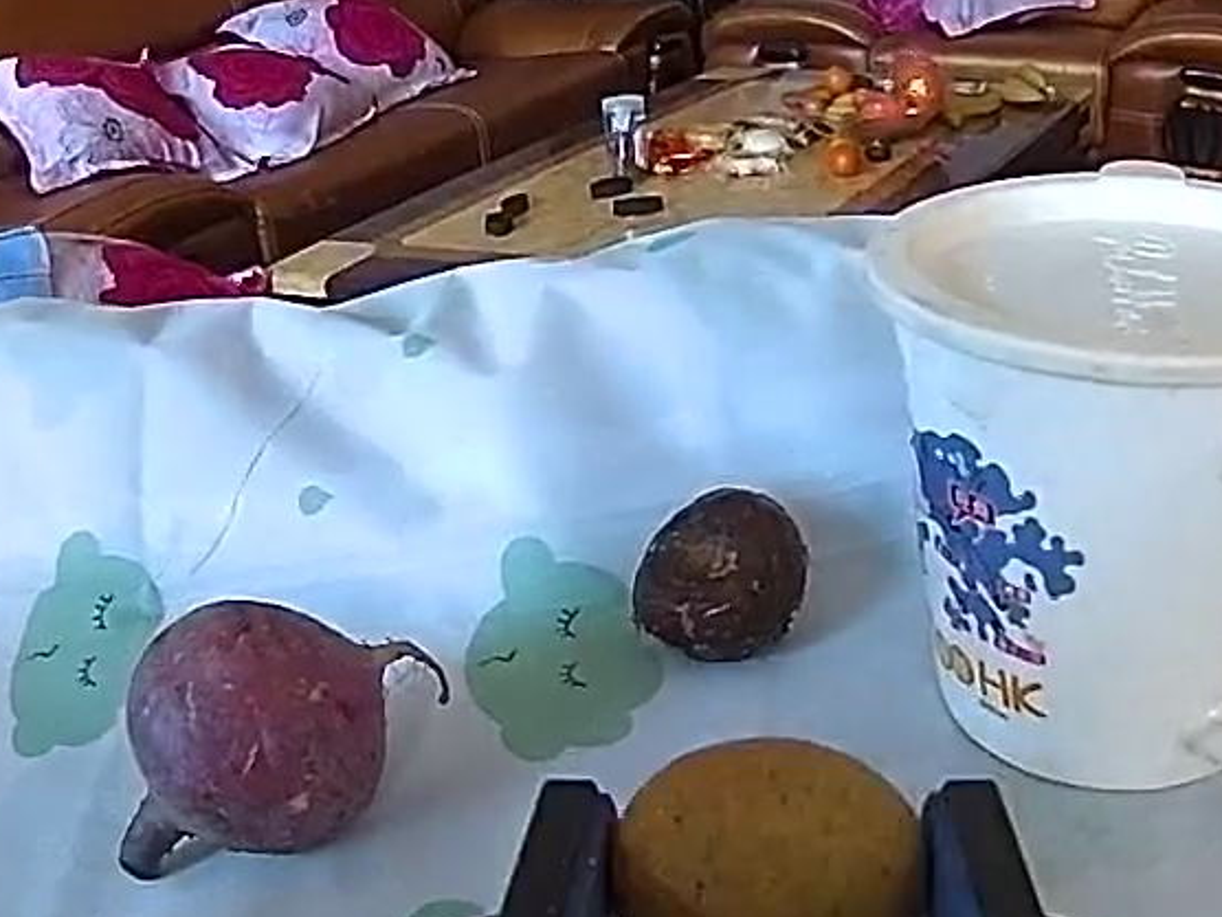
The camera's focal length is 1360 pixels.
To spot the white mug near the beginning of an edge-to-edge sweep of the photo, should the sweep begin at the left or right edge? right
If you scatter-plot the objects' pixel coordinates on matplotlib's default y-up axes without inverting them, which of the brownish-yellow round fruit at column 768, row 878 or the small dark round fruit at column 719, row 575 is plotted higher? the brownish-yellow round fruit
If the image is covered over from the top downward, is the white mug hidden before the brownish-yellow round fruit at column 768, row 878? yes
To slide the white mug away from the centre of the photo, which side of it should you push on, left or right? left
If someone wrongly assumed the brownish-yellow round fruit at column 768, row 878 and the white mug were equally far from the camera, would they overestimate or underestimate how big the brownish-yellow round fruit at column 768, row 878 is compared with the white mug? overestimate
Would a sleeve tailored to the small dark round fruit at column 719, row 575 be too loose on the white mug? no
